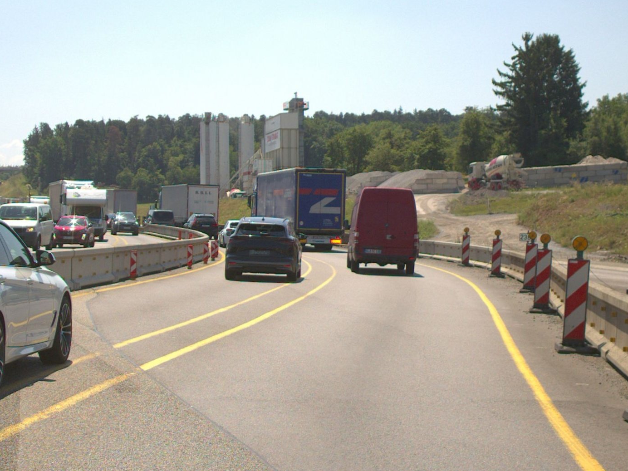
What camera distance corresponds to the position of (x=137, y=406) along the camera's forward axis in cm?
1210

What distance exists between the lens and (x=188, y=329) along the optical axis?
20.7 metres

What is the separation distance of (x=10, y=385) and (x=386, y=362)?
507cm

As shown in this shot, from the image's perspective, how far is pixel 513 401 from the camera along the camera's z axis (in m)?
13.8

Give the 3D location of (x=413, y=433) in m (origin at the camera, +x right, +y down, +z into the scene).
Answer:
(0.72, 1.41, 11.22)

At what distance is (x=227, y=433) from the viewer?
35.6ft

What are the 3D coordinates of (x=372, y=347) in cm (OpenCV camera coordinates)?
(71, 135, 1898)

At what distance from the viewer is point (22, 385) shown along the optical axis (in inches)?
526

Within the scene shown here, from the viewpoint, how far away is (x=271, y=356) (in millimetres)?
16870

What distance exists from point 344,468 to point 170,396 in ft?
12.6

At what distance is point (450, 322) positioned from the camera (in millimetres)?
24841

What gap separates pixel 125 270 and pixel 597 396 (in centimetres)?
2080

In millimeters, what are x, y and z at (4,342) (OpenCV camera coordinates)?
(-2503, 860, 12499)

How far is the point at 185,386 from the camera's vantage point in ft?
45.0

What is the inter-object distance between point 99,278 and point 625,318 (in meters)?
15.4

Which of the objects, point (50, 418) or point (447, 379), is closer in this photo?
point (50, 418)

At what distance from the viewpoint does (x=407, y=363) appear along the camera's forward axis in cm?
1711

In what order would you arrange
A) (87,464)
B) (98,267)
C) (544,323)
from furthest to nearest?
1. (98,267)
2. (544,323)
3. (87,464)

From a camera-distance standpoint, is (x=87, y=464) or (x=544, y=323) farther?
(x=544, y=323)

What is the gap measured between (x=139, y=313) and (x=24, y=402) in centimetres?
1126

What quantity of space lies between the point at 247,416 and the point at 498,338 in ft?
34.7

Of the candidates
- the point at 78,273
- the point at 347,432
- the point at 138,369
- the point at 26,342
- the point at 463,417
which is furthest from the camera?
the point at 78,273
